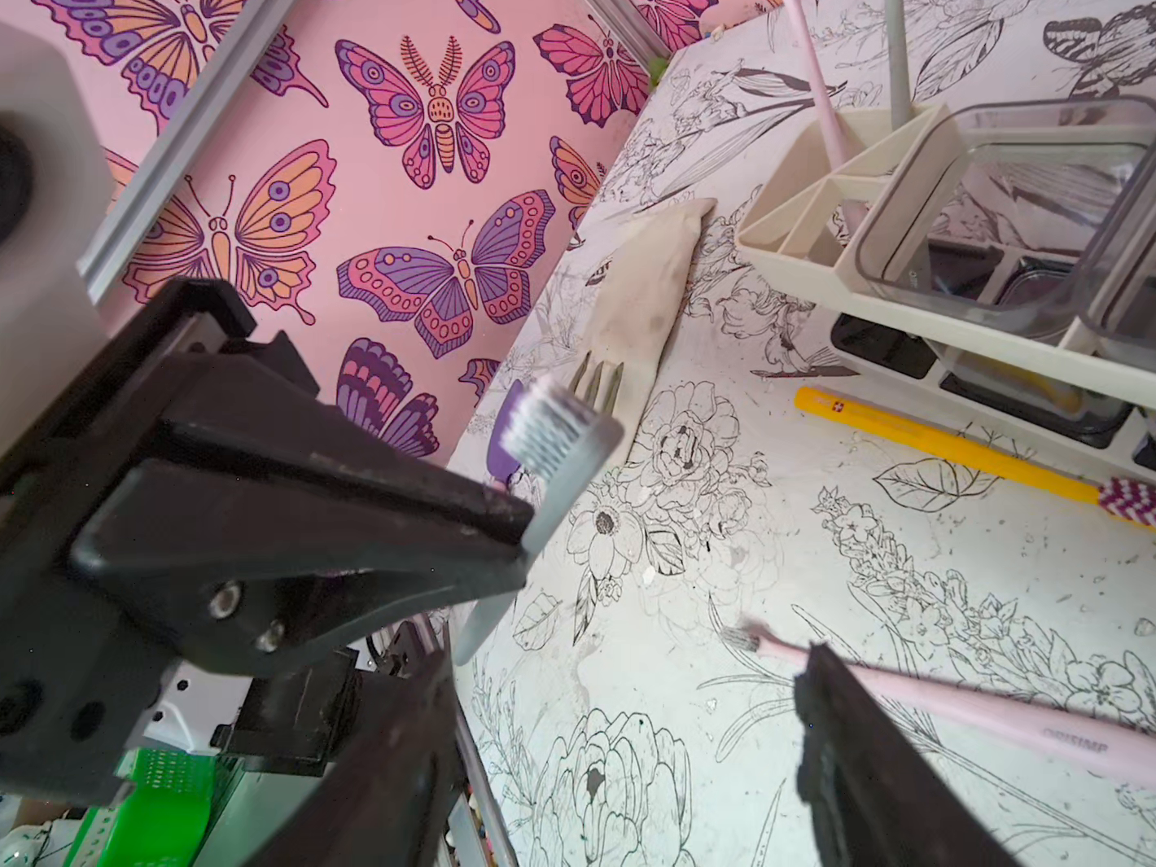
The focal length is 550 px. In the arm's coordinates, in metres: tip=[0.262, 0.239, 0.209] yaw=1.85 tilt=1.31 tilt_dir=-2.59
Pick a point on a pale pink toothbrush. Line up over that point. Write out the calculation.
Pale pink toothbrush: at (1000, 721)
Where the gripper would land: (1009, 802)
Error right in the image ≈ 0.008 m
Error up in the image ≈ 0.022 m
Image right, in the arm's axes = (cos(yaw), sin(yaw)) = (cos(1.85), sin(1.85)) = (-0.276, 0.961)
Image up, in the arm's axes = (-sin(yaw), cos(yaw)) = (-0.961, -0.276)
Move = error right × image right + error up × image up = 0.008 × (-0.276, 0.961) + 0.022 × (-0.961, -0.276) = (-0.023, 0.002) m
Goal = tip + move = (0.262, 0.239) + (-0.023, 0.002) = (0.239, 0.241) m
Distance to move = √((-0.023)² + 0.002²) = 0.023 m
Lined up before moving (within 0.02 m)? 0.023 ≥ 0.02, so no
